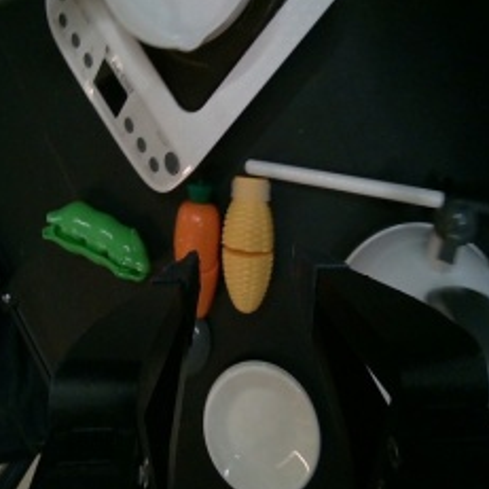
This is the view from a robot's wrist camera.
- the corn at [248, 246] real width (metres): 0.039
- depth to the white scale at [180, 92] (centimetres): 26.7
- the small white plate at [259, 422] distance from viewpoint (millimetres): 303
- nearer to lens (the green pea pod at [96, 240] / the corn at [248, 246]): corn
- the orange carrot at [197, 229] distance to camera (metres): 0.259
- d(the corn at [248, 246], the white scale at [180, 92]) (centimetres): 10.8
